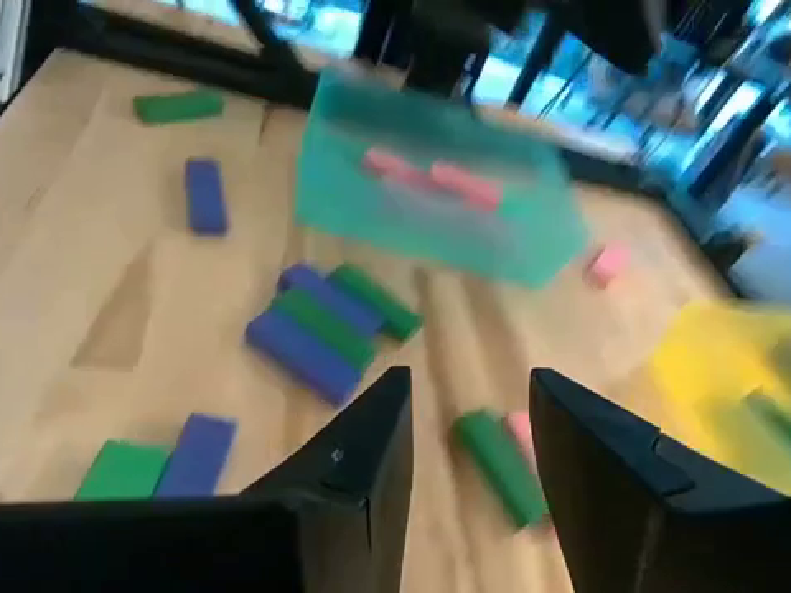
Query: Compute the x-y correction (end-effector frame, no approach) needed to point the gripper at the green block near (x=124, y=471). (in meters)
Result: Left: 0.152 m / down: 0.105 m.
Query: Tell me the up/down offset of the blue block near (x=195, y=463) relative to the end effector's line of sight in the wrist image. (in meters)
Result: Down: 0.111 m.
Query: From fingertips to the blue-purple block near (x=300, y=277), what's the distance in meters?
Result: Roughly 0.285 m.
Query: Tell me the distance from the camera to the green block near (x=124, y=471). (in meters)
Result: Roughly 0.243 m.
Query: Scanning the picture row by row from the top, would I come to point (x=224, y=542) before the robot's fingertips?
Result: No.
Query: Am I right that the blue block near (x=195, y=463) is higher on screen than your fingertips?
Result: No.
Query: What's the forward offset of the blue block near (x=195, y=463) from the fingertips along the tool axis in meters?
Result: Roughly 0.118 m.
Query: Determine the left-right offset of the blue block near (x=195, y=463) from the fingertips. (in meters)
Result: Left: 0.126 m.
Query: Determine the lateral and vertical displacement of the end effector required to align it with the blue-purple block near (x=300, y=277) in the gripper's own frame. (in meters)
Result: Left: 0.103 m / down: 0.063 m.
